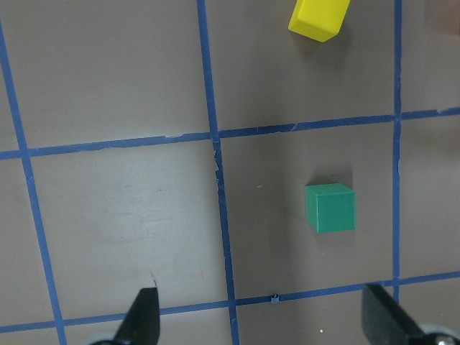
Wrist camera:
Question: Could you tell me how far to the left or right the green block is from the fingers in cm? Answer in JSON. Use signs: + is right.
Answer: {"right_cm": 10.3}

Question: How far does the hand have to reach forward to get level with the green block in cm? Answer in JSON.
Answer: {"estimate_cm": 24.3}

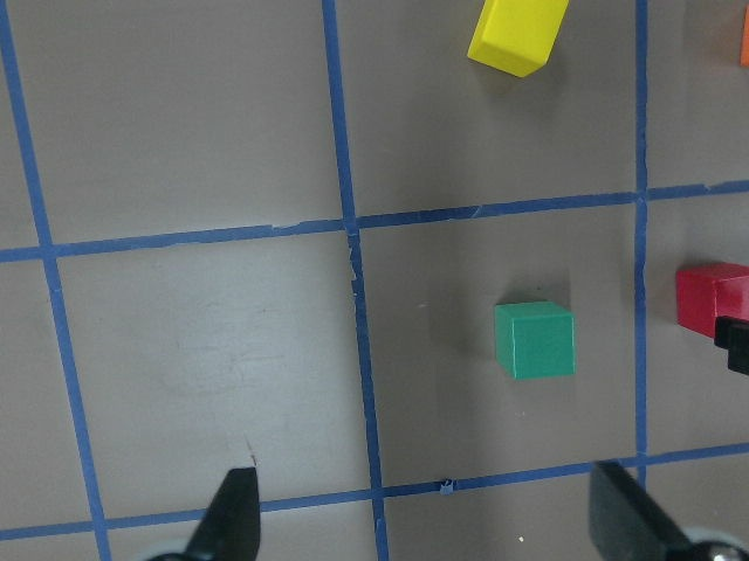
Question: Could you tell me how far to the left or right the green block seen at 534,332 is from the fingers in cm? Answer in JSON. Positive means right.
Answer: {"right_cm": 10.4}

Question: How far does the hand have to reach forward to get level with the red block seen at 710,291 in cm? Answer in JSON.
Answer: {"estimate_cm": 26.7}

